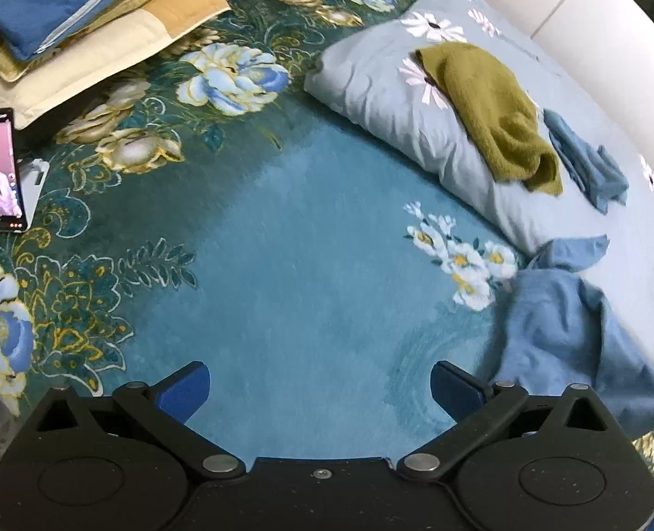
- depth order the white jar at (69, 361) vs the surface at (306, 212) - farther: Can't see any white jar.
- camera range gap the small blue cloth at (585, 161) over the surface at (299, 109): 8.5 centimetres.
- spatial distance the teal floral bedspread at (299, 272) to the surface at (223, 154): 20.5 centimetres.
- pixel of the pale floral pillow: (391, 96)
